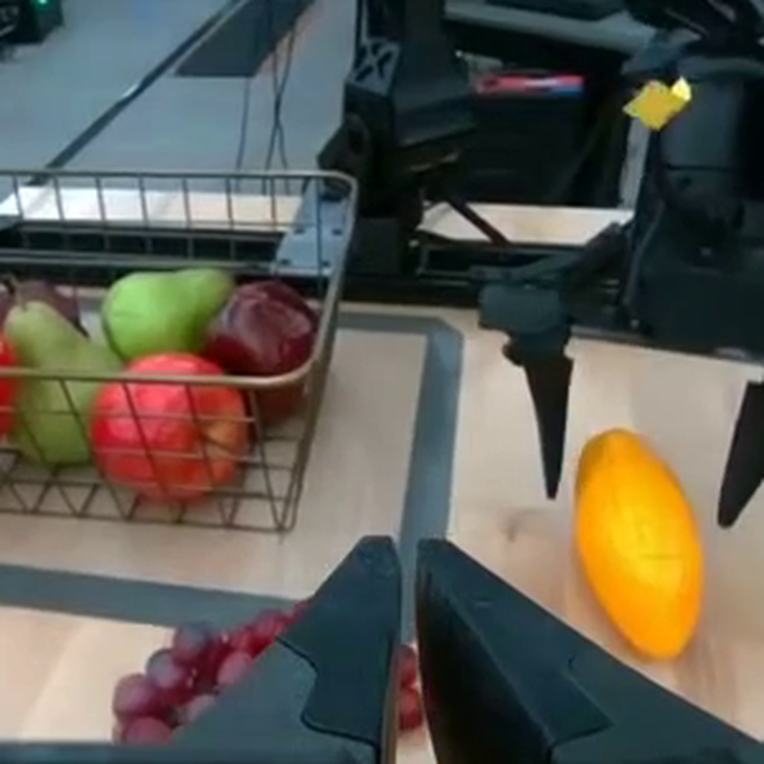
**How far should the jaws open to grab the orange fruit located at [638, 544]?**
About 5.3 centimeters.

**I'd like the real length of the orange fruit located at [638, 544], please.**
About 10.2 centimeters.

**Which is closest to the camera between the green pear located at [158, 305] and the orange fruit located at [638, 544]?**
The orange fruit.

